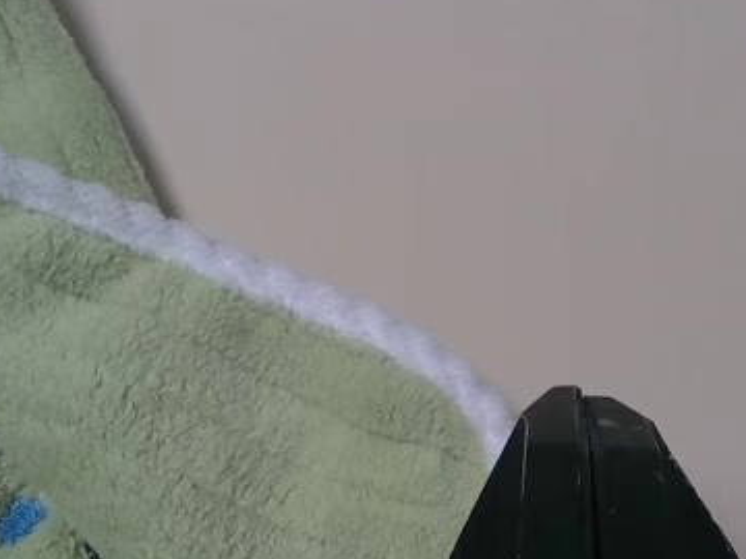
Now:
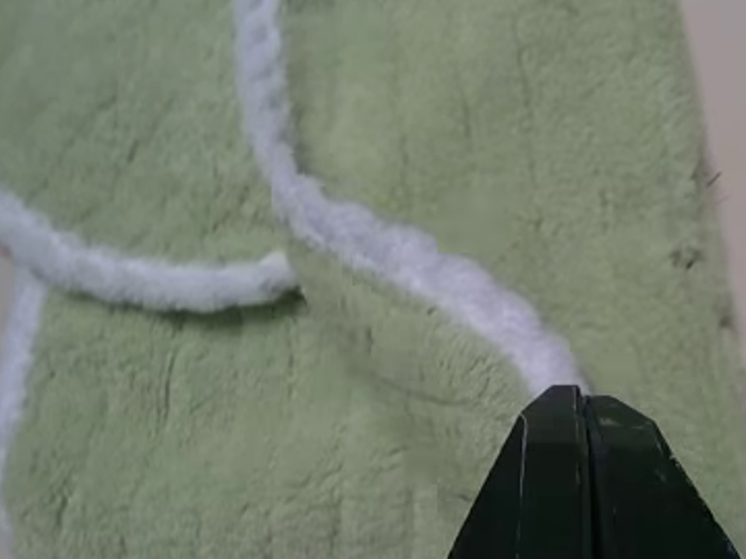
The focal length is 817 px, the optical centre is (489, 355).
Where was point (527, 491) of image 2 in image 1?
on the gripper
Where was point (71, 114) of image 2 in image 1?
out of view
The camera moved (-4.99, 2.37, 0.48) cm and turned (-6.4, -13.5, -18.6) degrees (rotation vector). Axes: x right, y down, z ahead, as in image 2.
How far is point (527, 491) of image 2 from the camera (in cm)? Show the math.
Same point in image 1: it moves with the camera, so can't triangulate
Depth ~ 9.4 cm
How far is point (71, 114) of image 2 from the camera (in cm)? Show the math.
Same point in image 1: out of view, so can't triangulate
Depth ~ 16.4 cm
